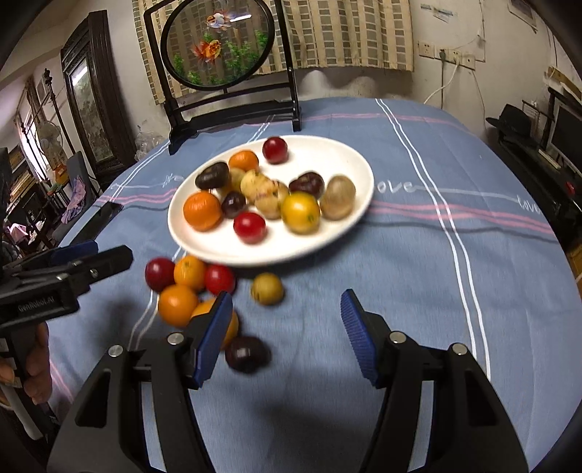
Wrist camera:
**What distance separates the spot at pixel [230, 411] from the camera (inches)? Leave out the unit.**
4.8

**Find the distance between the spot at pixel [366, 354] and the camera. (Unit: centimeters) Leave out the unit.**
7.4

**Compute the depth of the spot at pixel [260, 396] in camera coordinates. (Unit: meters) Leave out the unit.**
0.130

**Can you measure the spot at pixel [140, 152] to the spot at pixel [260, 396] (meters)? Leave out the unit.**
1.525

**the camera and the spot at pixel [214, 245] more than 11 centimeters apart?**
Yes

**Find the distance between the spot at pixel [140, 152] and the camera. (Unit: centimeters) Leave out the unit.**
113.7

